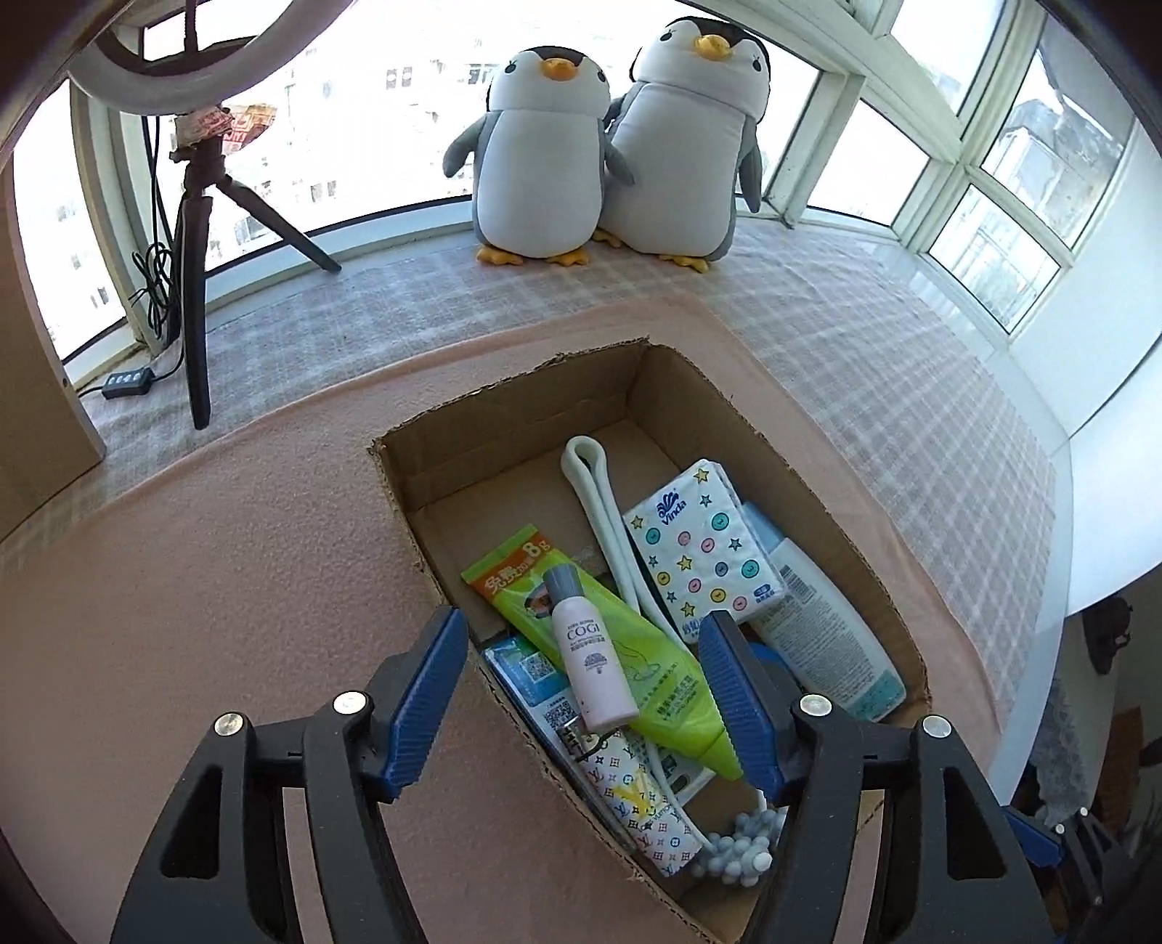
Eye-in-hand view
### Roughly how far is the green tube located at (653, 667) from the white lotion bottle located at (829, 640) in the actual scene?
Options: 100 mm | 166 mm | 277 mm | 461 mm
100 mm

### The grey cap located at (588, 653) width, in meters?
0.022 m

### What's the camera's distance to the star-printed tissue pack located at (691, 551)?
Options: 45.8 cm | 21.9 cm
21.9 cm

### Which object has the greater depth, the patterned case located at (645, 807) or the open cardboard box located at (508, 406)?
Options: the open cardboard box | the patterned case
the open cardboard box

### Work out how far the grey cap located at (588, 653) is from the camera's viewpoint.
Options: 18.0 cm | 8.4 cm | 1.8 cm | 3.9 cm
18.0 cm

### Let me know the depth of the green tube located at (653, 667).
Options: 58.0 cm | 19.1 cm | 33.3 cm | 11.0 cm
19.1 cm

